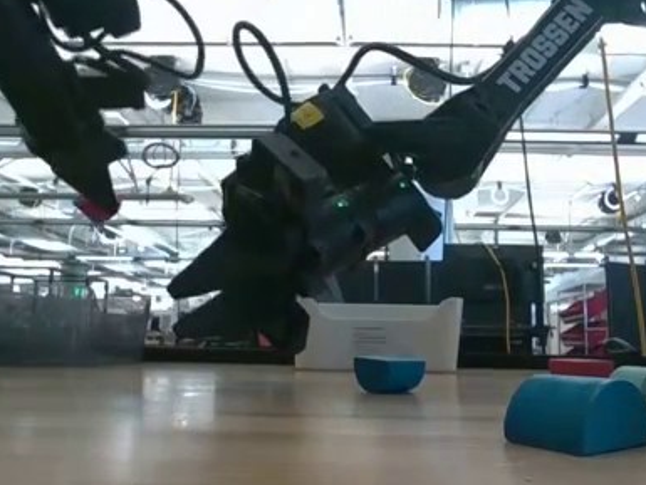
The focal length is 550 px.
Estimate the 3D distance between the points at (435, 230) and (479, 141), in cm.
7.4
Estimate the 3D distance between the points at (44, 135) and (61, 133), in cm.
1.3
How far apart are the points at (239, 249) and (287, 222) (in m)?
0.037
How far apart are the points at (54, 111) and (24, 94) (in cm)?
2.5
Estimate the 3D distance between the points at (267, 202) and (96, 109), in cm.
25.0
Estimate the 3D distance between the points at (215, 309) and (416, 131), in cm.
19.4
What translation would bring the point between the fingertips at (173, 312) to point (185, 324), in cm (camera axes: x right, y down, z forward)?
0.2, 0.9, 1.7
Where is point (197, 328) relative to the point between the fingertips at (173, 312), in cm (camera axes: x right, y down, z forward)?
1.0, 1.1, 1.7
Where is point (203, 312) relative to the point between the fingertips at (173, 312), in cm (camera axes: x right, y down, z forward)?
1.2, 0.2, 2.6
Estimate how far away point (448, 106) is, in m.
0.417
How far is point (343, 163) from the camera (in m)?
0.433
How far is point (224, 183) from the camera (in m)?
0.412
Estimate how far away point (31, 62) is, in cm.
44.9
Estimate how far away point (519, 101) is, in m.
0.420
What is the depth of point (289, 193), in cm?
34.3
